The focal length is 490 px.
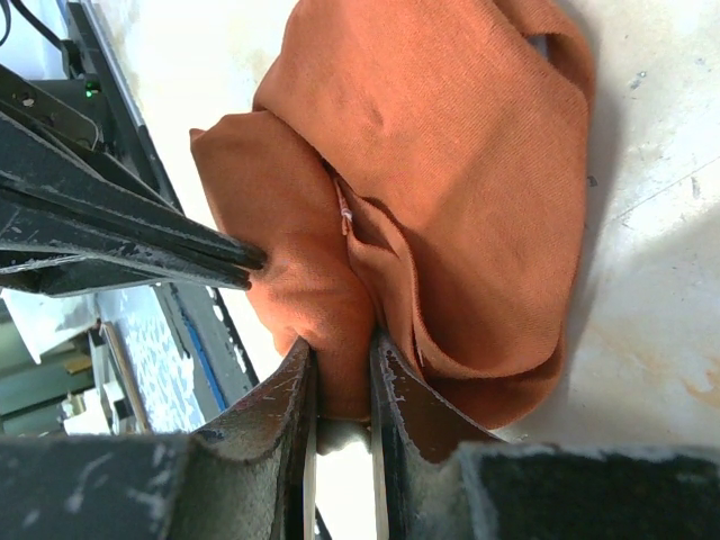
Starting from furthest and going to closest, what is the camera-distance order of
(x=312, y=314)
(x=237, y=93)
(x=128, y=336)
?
(x=128, y=336)
(x=237, y=93)
(x=312, y=314)

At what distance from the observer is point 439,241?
114mm

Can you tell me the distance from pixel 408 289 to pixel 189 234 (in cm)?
5.6

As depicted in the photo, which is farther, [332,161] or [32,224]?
[332,161]

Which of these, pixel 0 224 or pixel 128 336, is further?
pixel 128 336

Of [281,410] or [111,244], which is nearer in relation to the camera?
[281,410]

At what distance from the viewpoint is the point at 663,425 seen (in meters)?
0.088

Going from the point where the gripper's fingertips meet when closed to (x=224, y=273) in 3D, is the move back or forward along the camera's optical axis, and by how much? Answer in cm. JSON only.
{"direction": "back", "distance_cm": 2.4}

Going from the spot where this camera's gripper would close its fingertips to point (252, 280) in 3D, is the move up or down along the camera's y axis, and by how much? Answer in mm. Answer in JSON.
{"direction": "up", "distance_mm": 18}

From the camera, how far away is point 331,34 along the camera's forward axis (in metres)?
0.115

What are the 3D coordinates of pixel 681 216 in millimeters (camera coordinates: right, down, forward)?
(51, -9, 77)

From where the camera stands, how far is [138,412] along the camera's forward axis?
0.620m

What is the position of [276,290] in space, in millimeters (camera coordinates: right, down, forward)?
(-23, 6, 133)

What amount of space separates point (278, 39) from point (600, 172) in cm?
11.9

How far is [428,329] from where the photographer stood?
0.405ft

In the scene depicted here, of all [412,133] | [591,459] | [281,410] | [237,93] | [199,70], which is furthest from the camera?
[199,70]

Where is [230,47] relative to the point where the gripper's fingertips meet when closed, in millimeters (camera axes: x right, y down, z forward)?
(-48, -110, 44)

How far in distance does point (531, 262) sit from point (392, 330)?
47 mm

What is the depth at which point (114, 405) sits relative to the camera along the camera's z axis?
732mm

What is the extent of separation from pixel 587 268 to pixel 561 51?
39mm

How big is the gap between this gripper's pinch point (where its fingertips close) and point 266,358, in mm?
111

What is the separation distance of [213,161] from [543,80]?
0.094 m

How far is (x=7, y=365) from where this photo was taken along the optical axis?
295.3 cm

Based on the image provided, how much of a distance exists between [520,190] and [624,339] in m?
0.034

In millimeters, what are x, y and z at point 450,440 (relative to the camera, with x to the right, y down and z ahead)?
(13, 25, 72)

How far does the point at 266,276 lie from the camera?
0.441 feet

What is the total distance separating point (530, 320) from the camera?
100mm
